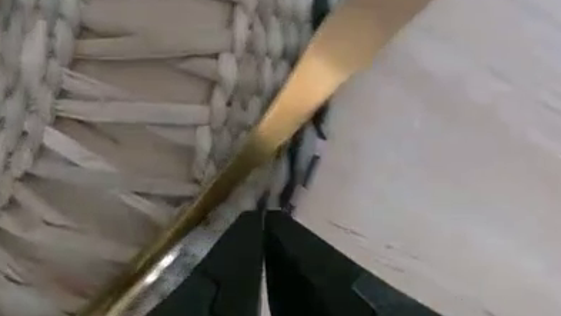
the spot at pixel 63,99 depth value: 10 centimetres
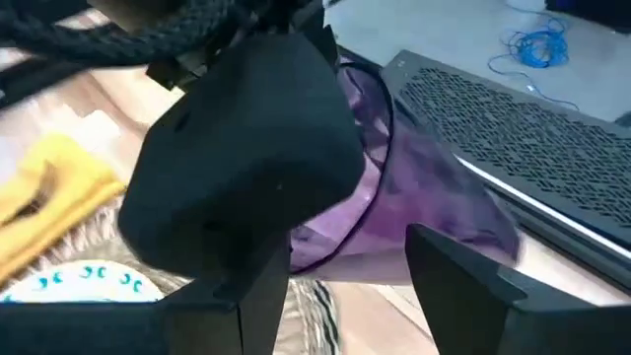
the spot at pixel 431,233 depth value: 10 centimetres
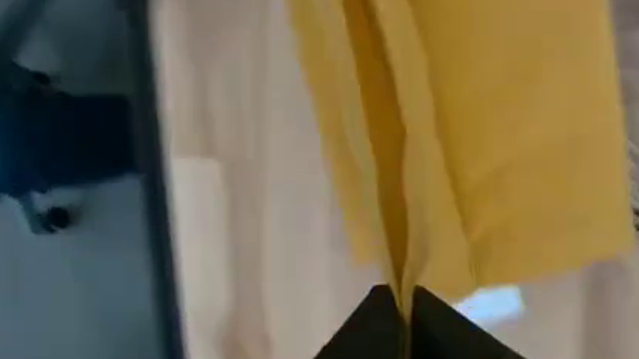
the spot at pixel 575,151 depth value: 18 centimetres
